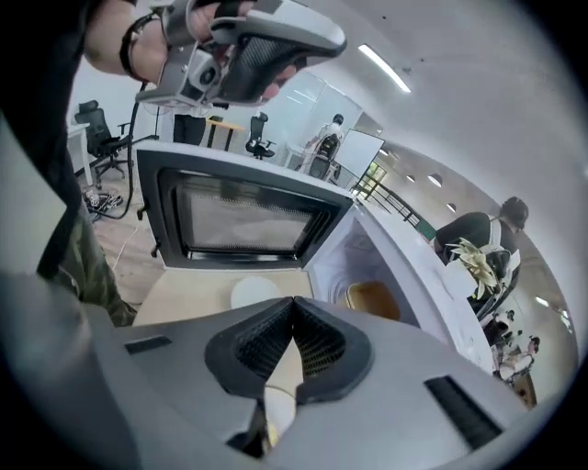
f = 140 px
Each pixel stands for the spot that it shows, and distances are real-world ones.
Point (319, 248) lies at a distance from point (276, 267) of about 135 millimeters.
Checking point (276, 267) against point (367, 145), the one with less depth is point (276, 267).
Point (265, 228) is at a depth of 302 millimeters.
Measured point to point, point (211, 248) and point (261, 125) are 3377 millimeters apart.
